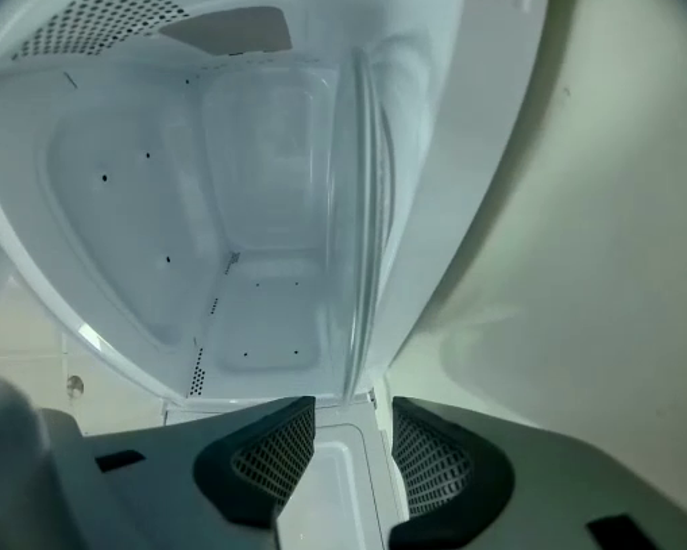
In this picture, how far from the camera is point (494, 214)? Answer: 7.3 cm
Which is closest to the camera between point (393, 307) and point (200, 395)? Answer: Point (393, 307)
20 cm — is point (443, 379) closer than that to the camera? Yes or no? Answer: Yes
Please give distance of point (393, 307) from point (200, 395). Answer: 22.4 cm
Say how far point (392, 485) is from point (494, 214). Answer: 23.4 cm
